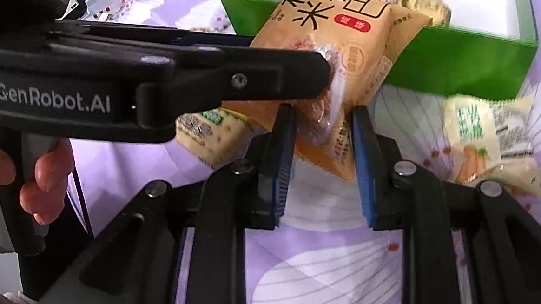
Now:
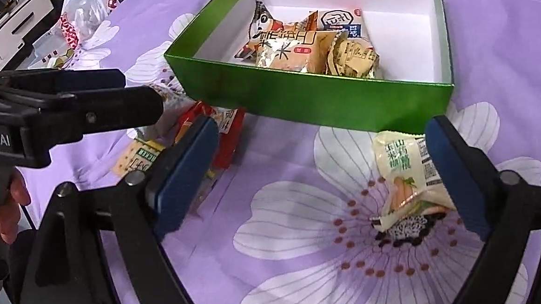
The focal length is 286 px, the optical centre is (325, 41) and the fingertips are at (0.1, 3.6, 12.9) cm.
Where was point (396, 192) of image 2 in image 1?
[464, 164]
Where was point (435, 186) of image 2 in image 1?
[511, 160]
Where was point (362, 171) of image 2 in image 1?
[427, 139]
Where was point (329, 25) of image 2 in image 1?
out of view
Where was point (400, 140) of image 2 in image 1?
[473, 106]
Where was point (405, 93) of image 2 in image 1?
[483, 52]
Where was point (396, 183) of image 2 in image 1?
[466, 153]
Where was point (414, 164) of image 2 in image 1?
[487, 134]
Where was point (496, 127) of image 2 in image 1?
out of view
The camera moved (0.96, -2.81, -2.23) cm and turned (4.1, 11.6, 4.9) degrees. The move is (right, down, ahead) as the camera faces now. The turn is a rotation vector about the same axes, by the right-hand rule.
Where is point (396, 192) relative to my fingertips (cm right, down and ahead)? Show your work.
Match in image 1: (464, 164)
Lens distortion: too large to triangulate
Depth ~ 17.4 cm
Right of the camera ~ 4.9 cm
Down from the camera ~ 10.5 cm
Offset = (right, down, depth) - fingertips = (4.9, 10.5, 17.4) - (0.1, 3.6, 12.9) = (4.8, 6.9, 4.5) cm
If I closed now, would that point be between the fingertips? no
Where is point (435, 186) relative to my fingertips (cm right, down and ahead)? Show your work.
Match in image 1: (511, 160)
Lens distortion: too large to triangulate
Depth ~ 16.4 cm
Right of the camera ~ 7.4 cm
Down from the camera ~ 9.8 cm
Offset = (right, down, depth) - fingertips = (7.4, 9.8, 16.4) - (0.1, 3.6, 12.9) = (7.3, 6.2, 3.5) cm
If I closed now, would that point be between the fingertips? no
